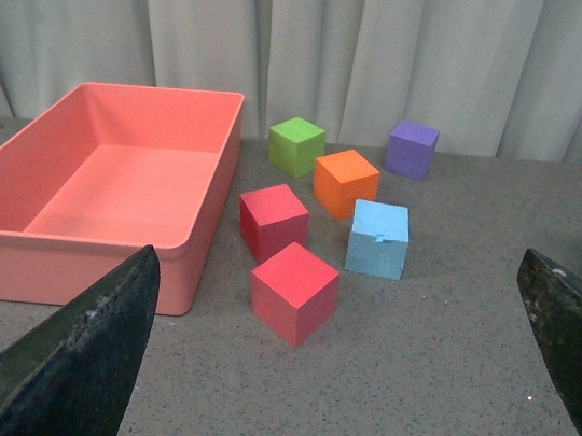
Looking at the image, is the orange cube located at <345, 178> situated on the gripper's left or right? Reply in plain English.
Compared with the jaws, the orange cube located at <345, 178> is off to the right.
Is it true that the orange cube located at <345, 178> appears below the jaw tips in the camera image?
No.
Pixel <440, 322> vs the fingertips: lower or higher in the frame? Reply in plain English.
Pixel <440, 322> is lower in the frame.
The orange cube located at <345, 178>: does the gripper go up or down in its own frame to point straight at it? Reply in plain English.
For pointing at the orange cube located at <345, 178>, the required vertical shift in gripper coordinates is down.
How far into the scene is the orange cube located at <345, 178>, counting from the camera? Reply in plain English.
The orange cube located at <345, 178> has a depth from the camera of 53.1 centimeters.
